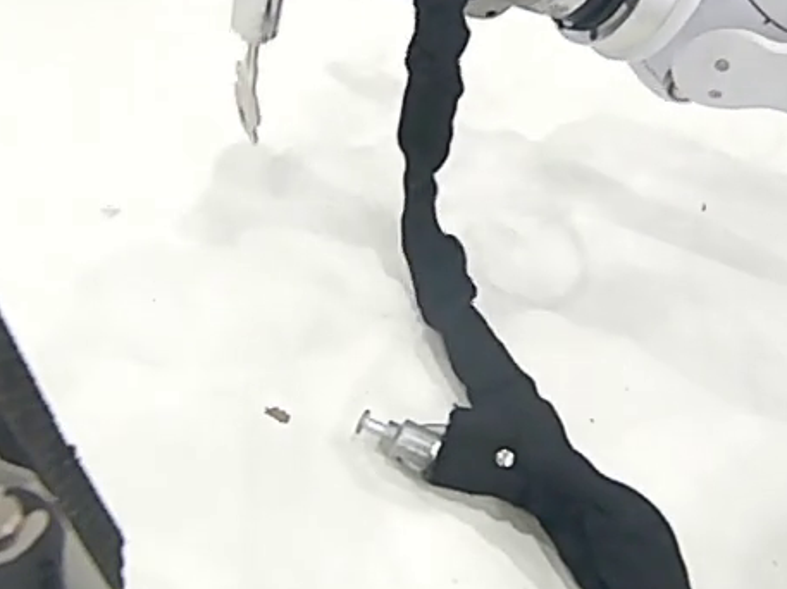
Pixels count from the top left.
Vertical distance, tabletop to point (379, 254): 0 mm.
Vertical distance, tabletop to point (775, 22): 147 mm.
